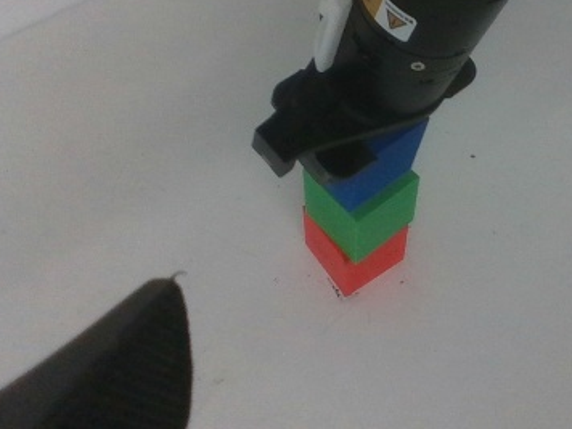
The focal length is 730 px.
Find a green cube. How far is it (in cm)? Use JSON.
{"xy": [359, 228], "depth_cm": 42.0}
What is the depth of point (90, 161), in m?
0.550
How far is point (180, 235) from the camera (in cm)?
51.5
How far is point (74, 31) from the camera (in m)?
0.628
